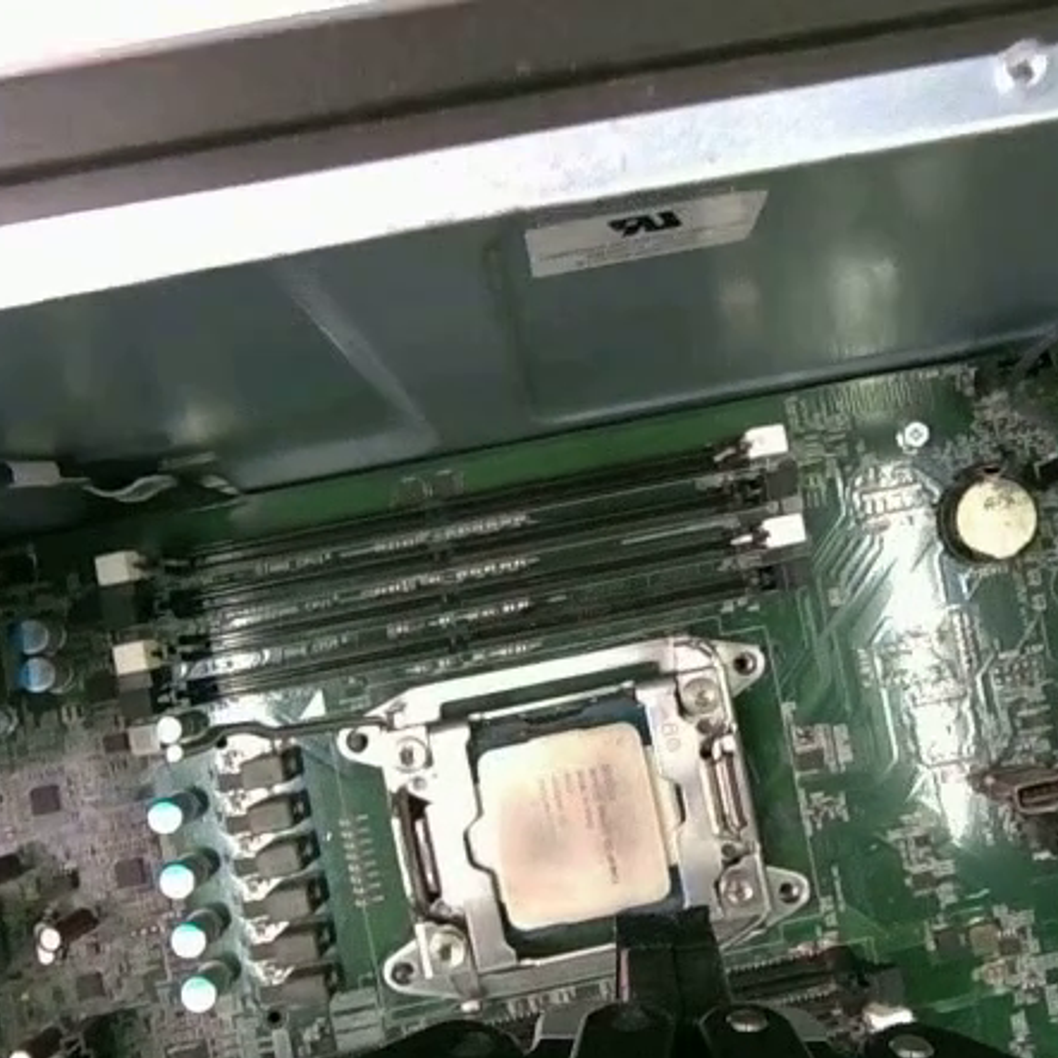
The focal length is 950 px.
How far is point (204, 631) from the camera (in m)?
0.222
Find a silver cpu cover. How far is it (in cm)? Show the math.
Location: (586, 813)
Endpoints: (399, 853), (748, 784)
Apparent size = sqrt((748 - 399)^2 + (853 - 784)^2) = 356 px
True size ≈ 8.3 cm
Distance from the camera = focal length * true size / apparent size = 950 * 8.3 / 356 = 22.1 cm
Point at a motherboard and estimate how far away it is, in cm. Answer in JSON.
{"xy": [290, 777], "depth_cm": 22.2}
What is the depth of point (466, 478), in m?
0.227
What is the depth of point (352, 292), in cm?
12.1
